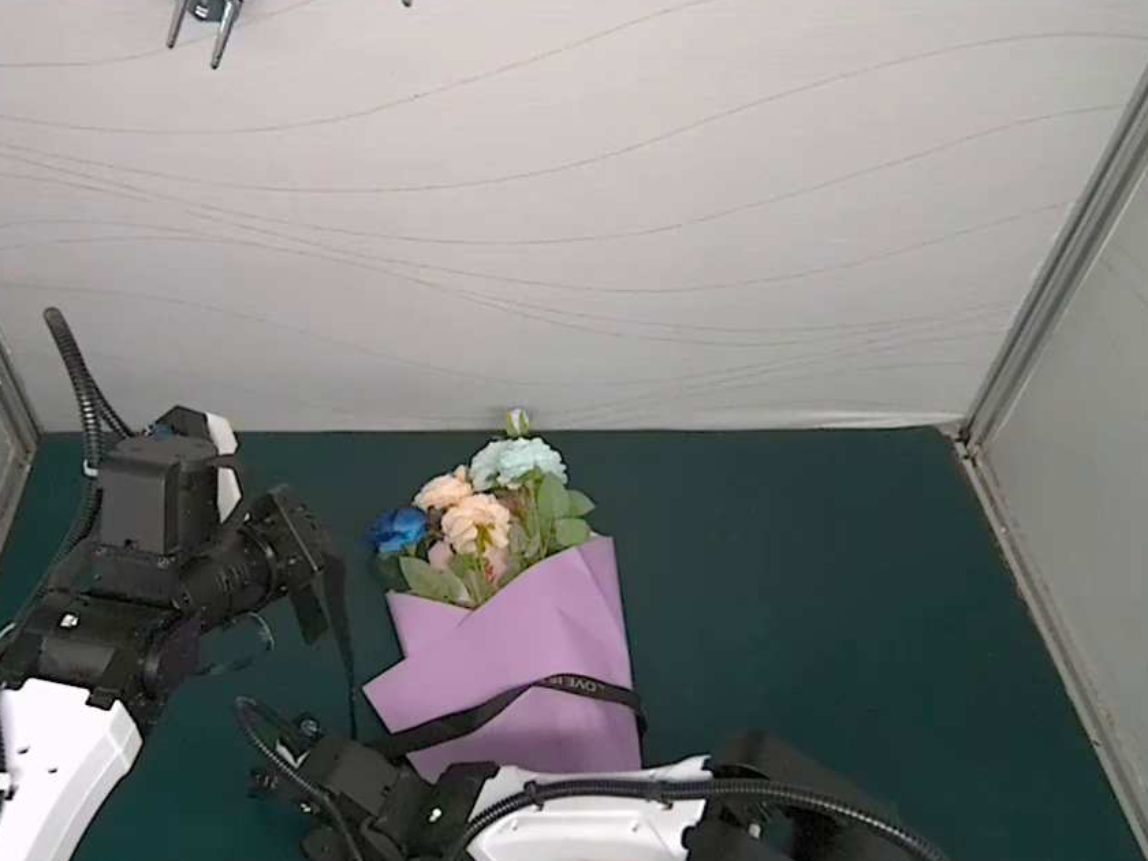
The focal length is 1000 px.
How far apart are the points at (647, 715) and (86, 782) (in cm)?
60.2
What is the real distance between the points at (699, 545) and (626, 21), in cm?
54.2
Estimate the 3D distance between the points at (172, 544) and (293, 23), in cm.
55.7
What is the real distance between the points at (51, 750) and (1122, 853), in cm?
93.1
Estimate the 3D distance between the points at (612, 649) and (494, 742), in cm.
15.9
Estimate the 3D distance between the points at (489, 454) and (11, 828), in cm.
74.8
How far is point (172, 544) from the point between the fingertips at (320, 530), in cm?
21.4
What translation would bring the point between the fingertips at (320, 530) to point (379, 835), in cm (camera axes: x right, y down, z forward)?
5.2, 21.4, -7.0
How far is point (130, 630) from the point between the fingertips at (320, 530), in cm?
26.7
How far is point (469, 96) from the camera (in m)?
0.940
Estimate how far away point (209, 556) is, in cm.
62.2
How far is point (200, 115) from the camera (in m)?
0.950
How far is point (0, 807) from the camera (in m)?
0.457
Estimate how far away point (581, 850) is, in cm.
59.1
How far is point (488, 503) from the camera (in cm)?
110.2
